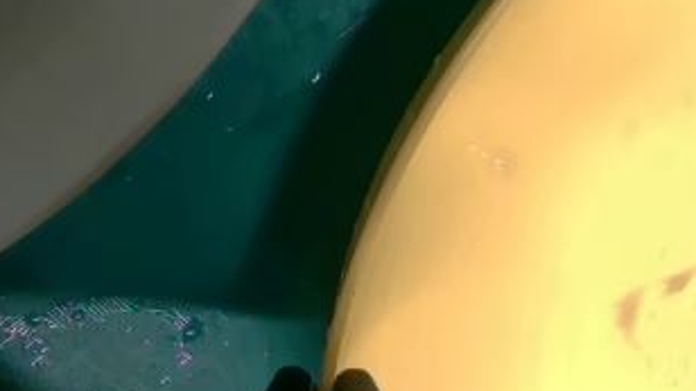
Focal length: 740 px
Q1. How far is the surface at [204, 141] from me, looking through this camera, in mm? Spell it out.
A1. Ninety-six millimetres

Q2. distance the plates at [500, 211] and the surface at [220, 100]
Report lengths in mm. Spell it out.
A2. Forty-three millimetres

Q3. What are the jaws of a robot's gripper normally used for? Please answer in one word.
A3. Grasping

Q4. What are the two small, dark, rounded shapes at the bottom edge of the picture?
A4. The gripper's fingertips

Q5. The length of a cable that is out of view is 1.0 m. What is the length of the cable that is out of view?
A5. 1.0 m

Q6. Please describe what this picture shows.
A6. The picture is a close view of a large, smooth yellow object with a curved edge on the right and a grey curved object at the upper left, both against a dark teal surface, with two dark rounded tips at the bottom edge.

